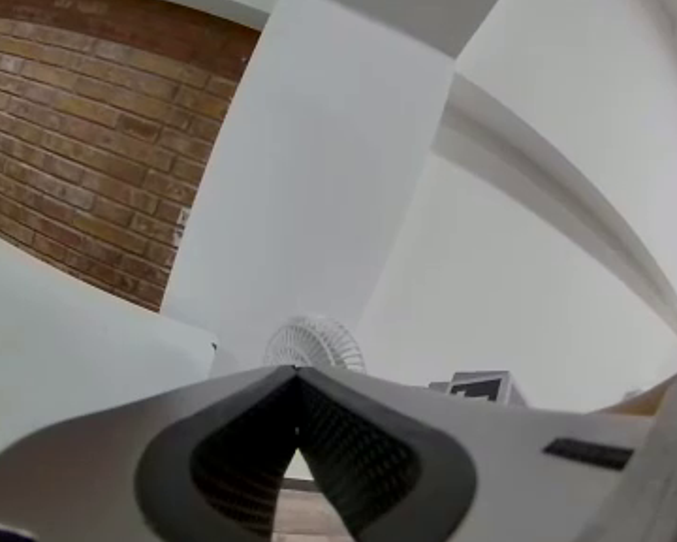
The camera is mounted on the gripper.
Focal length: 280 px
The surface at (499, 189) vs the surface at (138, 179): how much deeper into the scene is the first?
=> Around 27.6 cm
